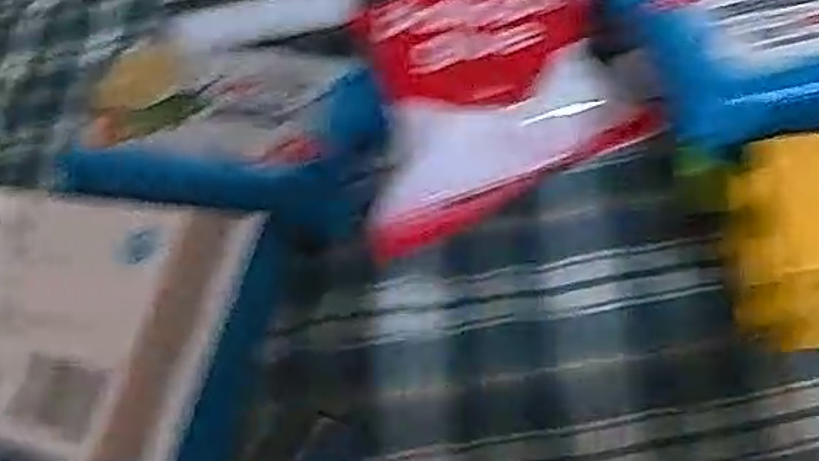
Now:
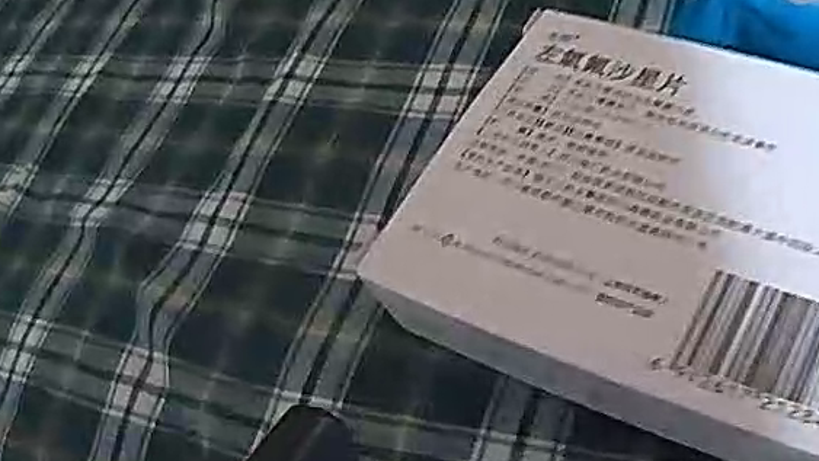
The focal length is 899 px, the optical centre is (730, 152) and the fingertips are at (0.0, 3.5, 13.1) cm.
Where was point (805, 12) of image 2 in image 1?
[103, 158]
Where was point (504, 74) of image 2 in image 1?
out of view
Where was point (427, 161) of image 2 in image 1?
out of view
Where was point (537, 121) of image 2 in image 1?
out of view
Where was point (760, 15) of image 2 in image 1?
[81, 165]
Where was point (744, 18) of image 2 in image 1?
[79, 169]
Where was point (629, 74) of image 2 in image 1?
[5, 228]
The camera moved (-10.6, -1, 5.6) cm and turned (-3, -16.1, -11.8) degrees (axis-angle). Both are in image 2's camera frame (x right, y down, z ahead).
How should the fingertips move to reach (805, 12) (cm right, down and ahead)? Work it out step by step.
In image 1: (103, 158)
Lens distortion: too large to triangulate
Estimated depth ≈ 15.7 cm
Right of the camera = (x − centre x) × depth / focal length = (805 − 730) × 15.7 / 899 = 1.3 cm
Down from the camera = (y − centre y) × depth / focal length = (12 − 152) × 15.7 / 899 = -2.4 cm
From the fingertips = (right, down, depth) − fingertips = (1.3, -2.4, 15.7) − (0.0, 3.5, 13.1) = (1.3, -5.9, 2.6) cm
Between the fingers? no
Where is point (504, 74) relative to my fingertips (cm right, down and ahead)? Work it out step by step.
In image 1: out of view, so can't triangulate
Estimated depth ≈ 15.3 cm
Right of the camera ≈ -4.0 cm
Down from the camera ≈ -1.4 cm
From the fingertips = (right, down, depth) − fingertips = (-4.0, -1.4, 15.3) − (0.0, 3.5, 13.1) = (-4.0, -4.9, 2.2) cm
Between the fingers? no
